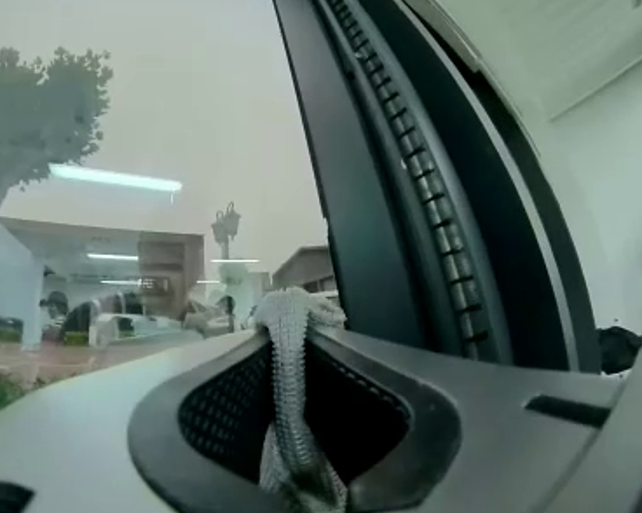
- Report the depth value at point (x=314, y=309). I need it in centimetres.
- The camera is 10.9 cm from point (x=314, y=309).
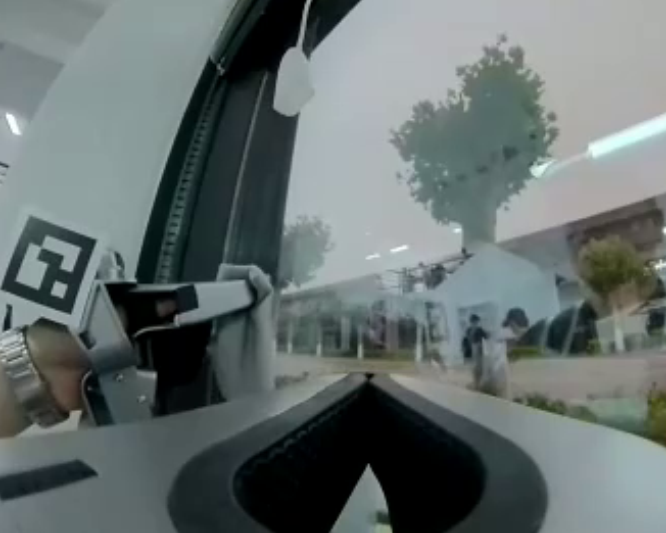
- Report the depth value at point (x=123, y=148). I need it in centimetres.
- The camera is 46.1 cm from point (x=123, y=148).
